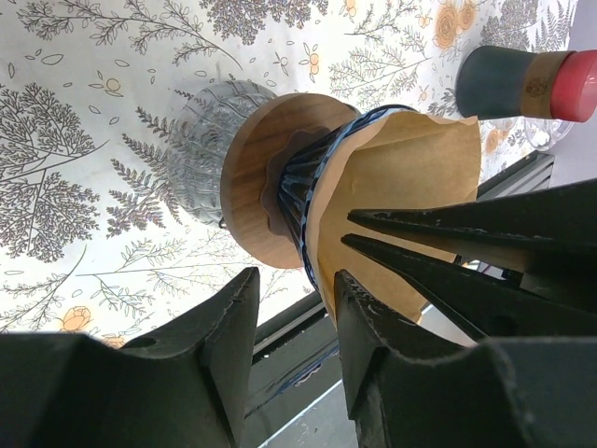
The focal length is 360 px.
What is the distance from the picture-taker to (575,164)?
2.372 ft

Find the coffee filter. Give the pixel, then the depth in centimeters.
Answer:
(411, 168), 19.0 centimeters

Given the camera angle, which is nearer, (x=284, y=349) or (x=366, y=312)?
(x=366, y=312)

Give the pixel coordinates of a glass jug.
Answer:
(201, 149)

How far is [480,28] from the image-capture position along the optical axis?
446 millimetres

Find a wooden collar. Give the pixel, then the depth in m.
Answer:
(247, 177), 0.178 m

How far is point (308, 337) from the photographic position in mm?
422

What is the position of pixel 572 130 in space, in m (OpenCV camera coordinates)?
(0.530, -0.189, 0.699)

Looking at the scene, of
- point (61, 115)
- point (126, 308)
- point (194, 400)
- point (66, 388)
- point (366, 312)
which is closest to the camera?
point (66, 388)

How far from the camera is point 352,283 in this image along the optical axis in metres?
0.120

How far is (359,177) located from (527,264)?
10.2cm

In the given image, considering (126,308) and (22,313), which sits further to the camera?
(126,308)

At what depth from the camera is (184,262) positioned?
0.959ft

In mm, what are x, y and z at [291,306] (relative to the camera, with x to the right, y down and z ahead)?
(-9, 85, 391)

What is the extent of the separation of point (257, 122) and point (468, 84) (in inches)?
14.61

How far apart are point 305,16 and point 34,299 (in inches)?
11.22

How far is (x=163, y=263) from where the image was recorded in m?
0.281

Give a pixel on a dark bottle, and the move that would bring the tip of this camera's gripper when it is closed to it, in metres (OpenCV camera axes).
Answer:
(508, 81), offset (0.239, -0.184, 0.259)

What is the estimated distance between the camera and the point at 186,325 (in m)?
0.085

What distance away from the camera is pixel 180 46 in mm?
240

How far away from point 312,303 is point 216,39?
0.280 meters
